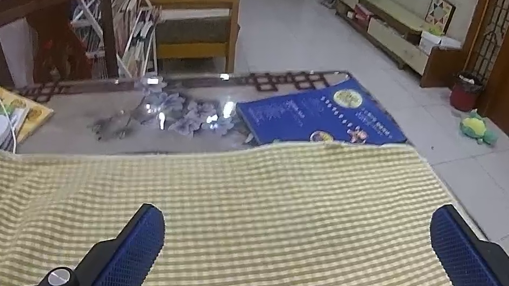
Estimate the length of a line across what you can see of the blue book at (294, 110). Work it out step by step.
True span ≈ 28.4 cm
Edge pixels: (238, 110), (384, 112)
Apparent span = √((384 − 238)² + (112 − 110)²) = 146 px
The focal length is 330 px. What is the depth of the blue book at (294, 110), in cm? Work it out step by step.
Distance = focal length × true span / apparent span = 330 × 28.4 / 146 = 64.2 cm
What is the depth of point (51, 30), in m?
0.66
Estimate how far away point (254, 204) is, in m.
0.42
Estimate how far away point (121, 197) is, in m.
0.39
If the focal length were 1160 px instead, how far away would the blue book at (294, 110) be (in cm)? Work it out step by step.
Distance = focal length × true span / apparent span = 1160 × 28.4 / 146 = 225.6 cm
